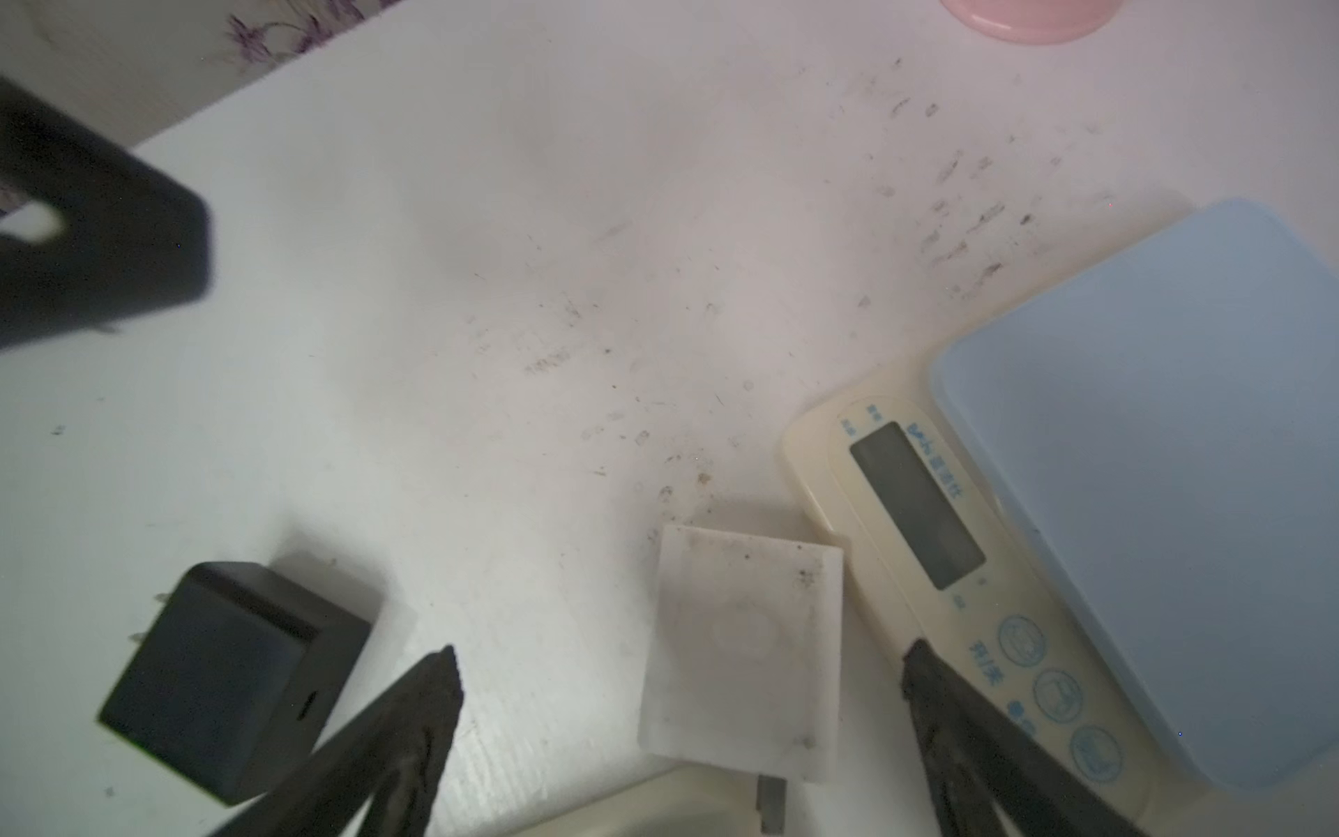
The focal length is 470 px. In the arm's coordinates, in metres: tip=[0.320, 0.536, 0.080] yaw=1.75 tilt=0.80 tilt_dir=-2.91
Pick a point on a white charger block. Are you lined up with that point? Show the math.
White charger block: at (746, 640)
Spot straight below the gripper: (684, 657)
Error right in the picture: about 0.018 m
Error up in the picture: about 0.005 m
Picture right, in the arm's axes = (cos(yaw), sin(yaw)) = (cos(1.75), sin(1.75)) = (-0.178, 0.984)
Picture up, in the arm's axes = (-sin(yaw), cos(yaw)) = (-0.984, -0.178)
Move = error right * picture right + error up * picture up = 0.018 * (-0.178, 0.984) + 0.005 * (-0.984, -0.178) = (-0.008, 0.017) m
Goal = tip + move = (0.320, 0.536) + (-0.008, 0.017) = (0.312, 0.553) m
Length of the move = sqrt((-0.008)^2 + 0.017^2) = 0.019 m
Lined up (within 0.02 m)? 0.019 < 0.02, so yes
